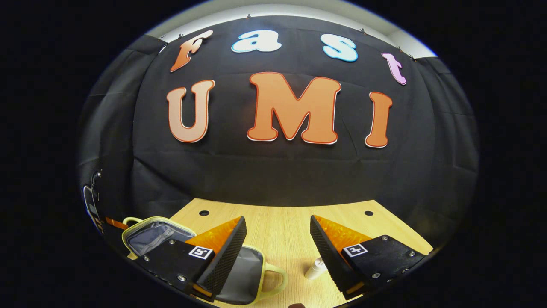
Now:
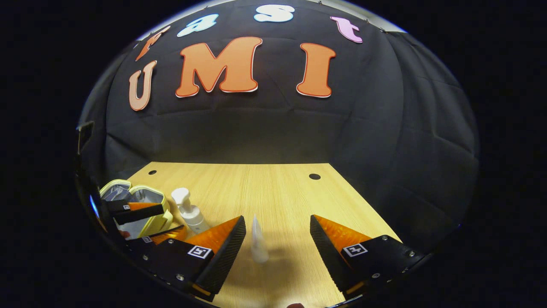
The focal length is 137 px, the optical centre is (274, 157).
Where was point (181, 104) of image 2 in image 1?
[252, 147]
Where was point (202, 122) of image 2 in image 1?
[276, 169]
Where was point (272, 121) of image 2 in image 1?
[343, 170]
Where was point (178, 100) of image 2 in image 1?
[248, 142]
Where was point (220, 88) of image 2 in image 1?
[302, 137]
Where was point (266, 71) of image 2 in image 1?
[342, 120]
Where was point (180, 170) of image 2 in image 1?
[241, 214]
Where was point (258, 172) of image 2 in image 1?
[327, 215]
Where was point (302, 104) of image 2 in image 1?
[367, 155]
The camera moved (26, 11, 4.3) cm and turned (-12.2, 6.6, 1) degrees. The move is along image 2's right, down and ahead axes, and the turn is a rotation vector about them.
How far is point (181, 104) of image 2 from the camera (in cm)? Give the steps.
Match in image 1: (252, 147)
Lens distortion: too large to triangulate
Depth by eye ~ 46.6 cm
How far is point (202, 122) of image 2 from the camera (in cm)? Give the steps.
Match in image 1: (276, 169)
Lens distortion: too large to triangulate
Depth by eye ~ 53.3 cm
